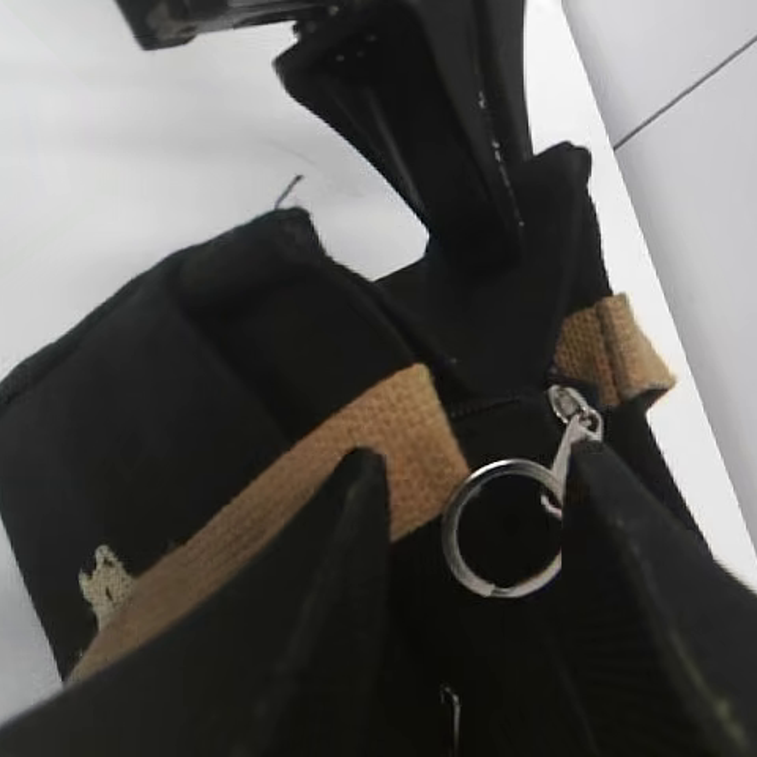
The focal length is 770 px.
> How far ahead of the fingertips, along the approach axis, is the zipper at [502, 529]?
1.6 cm.
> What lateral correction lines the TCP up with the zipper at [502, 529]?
0.4 cm right.
